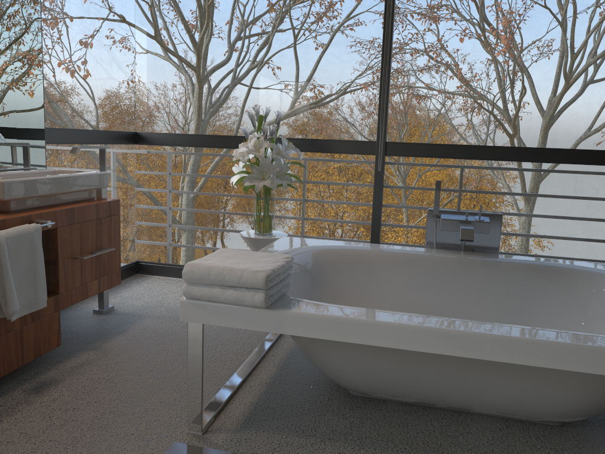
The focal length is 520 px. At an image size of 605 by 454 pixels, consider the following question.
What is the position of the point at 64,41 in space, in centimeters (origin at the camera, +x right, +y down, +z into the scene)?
(-232, -177, 512)

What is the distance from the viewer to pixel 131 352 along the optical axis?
8.50ft

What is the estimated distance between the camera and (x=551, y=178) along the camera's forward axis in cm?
476

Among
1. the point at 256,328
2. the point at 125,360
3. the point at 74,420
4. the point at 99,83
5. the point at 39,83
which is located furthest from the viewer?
the point at 99,83

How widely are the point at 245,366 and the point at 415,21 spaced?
4025mm

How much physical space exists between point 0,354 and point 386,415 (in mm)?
1583

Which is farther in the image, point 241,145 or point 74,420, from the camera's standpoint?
point 241,145

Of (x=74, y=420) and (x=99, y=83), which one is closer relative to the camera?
(x=74, y=420)

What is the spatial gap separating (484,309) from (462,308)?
0.11 metres

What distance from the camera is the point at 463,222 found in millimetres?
2834

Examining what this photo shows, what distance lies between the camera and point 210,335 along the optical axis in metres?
2.85

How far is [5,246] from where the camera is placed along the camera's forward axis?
200cm

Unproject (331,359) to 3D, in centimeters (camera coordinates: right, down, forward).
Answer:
(11, 54, 205)

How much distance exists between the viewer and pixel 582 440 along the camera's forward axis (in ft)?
6.44

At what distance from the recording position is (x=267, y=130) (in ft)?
10.0

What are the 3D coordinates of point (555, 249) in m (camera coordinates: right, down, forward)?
(2.28, 0.25, 4.72)

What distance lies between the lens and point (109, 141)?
3568 mm

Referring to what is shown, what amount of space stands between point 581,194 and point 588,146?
1.43 ft

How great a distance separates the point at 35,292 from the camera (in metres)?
2.17

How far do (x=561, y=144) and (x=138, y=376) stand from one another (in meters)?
4.17

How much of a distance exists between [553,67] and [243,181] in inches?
133

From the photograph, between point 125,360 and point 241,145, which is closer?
point 125,360

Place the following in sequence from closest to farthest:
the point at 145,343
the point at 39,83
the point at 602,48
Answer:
the point at 145,343
the point at 39,83
the point at 602,48
